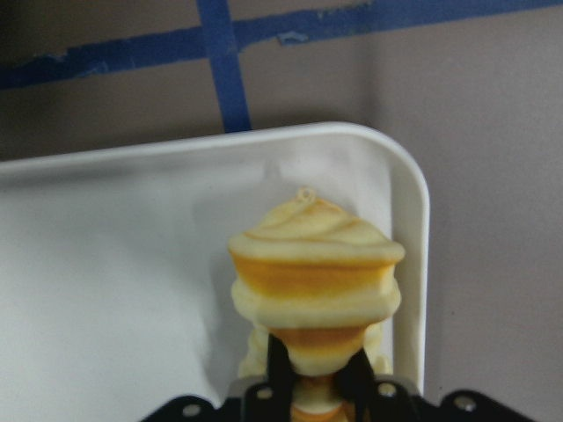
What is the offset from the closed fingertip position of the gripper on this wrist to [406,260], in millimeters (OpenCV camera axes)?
(37, -38, 3)

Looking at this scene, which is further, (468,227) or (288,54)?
(468,227)

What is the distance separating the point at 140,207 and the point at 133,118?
34 mm

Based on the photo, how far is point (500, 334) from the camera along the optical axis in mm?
182

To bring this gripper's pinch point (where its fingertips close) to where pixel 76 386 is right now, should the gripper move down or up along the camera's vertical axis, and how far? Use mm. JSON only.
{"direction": "down", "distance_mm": 29}

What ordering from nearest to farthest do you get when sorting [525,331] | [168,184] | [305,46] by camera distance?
[305,46], [168,184], [525,331]

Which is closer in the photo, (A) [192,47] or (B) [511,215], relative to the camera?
(A) [192,47]

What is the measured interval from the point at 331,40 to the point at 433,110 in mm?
42

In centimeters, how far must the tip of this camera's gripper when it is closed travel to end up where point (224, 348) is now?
4.8

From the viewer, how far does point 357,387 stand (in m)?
0.12

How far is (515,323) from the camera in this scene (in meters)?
0.18

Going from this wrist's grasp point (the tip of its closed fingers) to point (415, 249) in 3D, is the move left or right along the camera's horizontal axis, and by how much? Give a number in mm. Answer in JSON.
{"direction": "right", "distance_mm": 39}

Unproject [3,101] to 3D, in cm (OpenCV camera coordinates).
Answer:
(-9.9, -3.9, 14.3)

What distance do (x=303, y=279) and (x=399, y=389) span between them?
0.136 feet

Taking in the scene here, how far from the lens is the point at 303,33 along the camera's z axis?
13.2 cm

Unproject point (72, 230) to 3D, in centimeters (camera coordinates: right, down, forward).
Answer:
(-8.5, 0.8, 16.4)

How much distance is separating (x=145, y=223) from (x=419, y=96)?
11.2 centimetres

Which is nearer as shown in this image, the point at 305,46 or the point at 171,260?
the point at 305,46

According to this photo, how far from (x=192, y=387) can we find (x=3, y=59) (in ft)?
0.52

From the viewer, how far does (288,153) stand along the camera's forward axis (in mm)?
147

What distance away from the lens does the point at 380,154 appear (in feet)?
0.47

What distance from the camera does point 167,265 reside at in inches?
6.69

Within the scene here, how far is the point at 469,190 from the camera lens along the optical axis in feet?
0.50

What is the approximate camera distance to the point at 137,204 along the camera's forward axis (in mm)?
158

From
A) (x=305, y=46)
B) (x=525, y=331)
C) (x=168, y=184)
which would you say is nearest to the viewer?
(x=305, y=46)

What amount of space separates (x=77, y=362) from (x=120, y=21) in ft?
0.51

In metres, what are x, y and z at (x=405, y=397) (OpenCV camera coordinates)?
(0.033, 0.050, 0.110)
